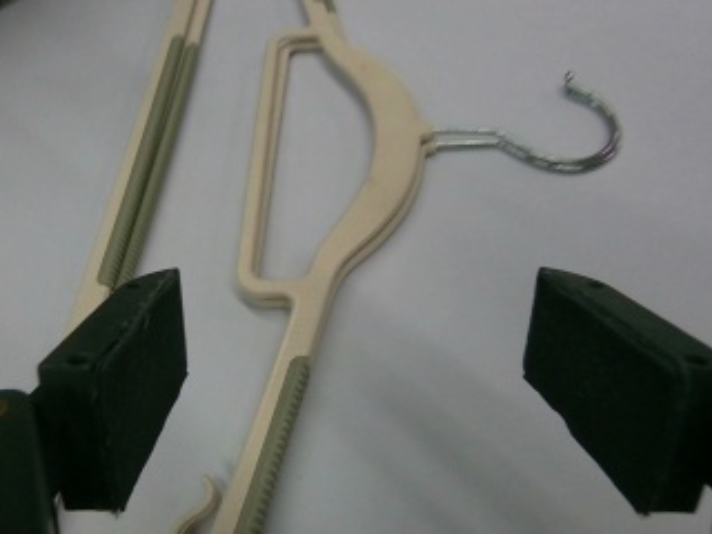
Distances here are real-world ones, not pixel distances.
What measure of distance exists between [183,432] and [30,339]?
0.239 feet

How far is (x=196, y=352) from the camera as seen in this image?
0.165 metres

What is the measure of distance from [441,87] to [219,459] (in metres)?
0.186

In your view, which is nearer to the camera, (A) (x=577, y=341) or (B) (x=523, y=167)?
(A) (x=577, y=341)

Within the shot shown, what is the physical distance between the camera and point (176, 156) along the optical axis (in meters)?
0.214

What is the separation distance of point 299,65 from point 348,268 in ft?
0.408

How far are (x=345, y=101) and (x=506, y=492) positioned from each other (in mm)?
174

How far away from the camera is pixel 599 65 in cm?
23.4

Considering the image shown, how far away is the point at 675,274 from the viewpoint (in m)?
0.176

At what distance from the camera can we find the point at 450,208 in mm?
194

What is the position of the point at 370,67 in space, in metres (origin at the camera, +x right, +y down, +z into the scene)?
(0.007, -0.097, 0.237)

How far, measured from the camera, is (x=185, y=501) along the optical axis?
13.9 cm

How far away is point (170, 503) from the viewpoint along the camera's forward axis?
0.139 m

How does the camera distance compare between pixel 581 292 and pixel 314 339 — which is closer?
pixel 581 292

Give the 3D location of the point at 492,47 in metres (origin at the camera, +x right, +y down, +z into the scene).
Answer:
(0.067, -0.108, 0.244)

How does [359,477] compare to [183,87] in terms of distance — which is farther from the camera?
[183,87]

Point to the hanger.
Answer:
(388, 123)

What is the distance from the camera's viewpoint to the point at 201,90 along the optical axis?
9.37 inches
